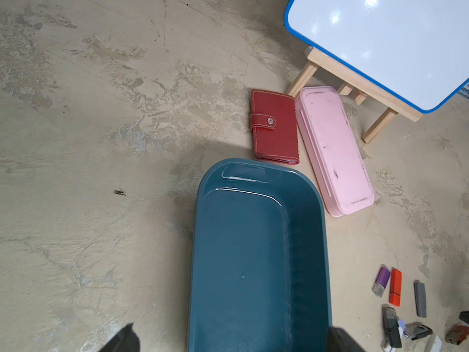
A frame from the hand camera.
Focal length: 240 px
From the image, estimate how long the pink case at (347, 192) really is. 19.9 cm
